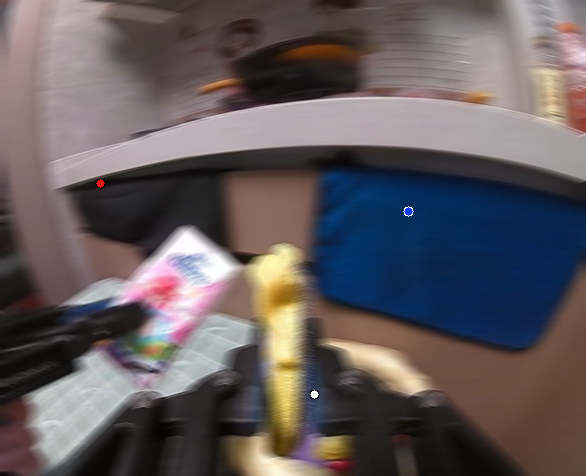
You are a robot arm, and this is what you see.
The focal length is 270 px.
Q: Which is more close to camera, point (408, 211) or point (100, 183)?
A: point (408, 211)
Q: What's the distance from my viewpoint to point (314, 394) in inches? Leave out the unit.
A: 2.9
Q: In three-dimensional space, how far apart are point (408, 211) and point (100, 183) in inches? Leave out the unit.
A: 27.3
